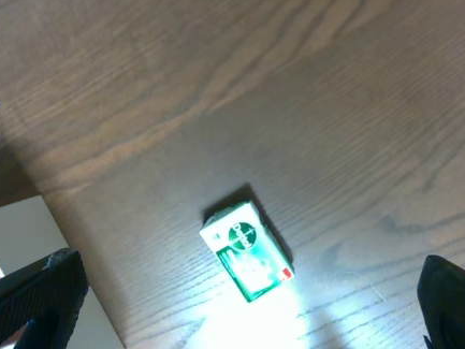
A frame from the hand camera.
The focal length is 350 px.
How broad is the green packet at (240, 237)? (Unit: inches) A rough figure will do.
2 in
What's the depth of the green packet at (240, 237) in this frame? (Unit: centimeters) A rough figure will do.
33 cm
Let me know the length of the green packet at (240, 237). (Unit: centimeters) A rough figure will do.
9 cm
